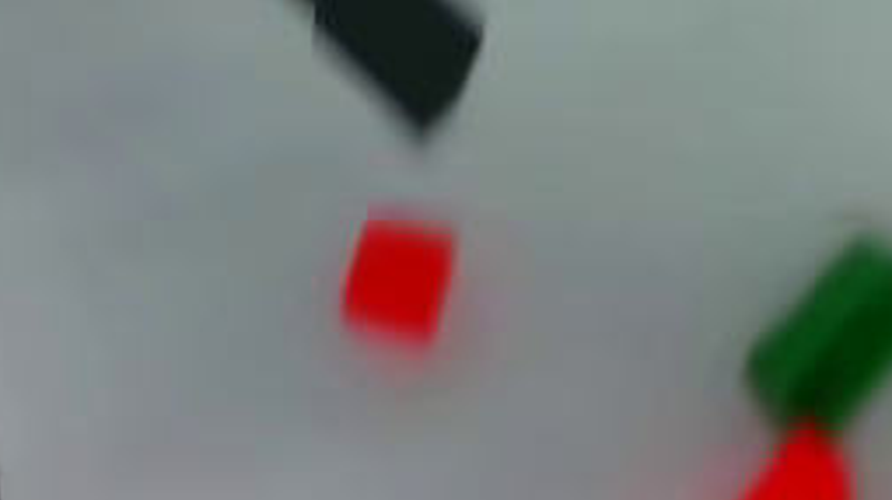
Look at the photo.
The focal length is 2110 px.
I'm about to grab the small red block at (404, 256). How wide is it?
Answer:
Probably around 15 millimetres.
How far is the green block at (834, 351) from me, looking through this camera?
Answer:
Maybe 332 millimetres.
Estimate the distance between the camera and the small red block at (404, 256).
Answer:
Somewhere near 344 millimetres.
